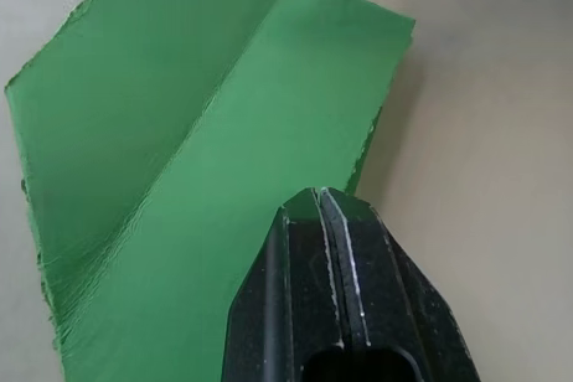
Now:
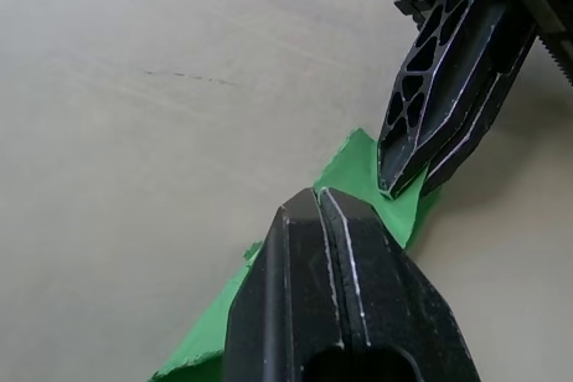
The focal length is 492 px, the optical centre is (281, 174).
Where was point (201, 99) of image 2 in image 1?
hidden
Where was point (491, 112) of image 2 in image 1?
moved
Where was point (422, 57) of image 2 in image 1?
moved
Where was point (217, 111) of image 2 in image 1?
hidden
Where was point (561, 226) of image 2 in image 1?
out of view
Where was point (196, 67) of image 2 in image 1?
out of view
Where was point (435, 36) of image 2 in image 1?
moved
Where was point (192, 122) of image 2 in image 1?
hidden
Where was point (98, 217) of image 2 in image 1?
hidden
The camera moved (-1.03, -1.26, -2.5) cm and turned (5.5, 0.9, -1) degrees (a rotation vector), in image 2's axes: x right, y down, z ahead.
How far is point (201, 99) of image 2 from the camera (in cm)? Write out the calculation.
Match in image 1: hidden, so can't triangulate
Estimated depth ≈ 18.3 cm
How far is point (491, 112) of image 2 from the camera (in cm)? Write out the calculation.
Match in image 1: it moved, so can't triangulate
Estimated depth ≈ 15.3 cm
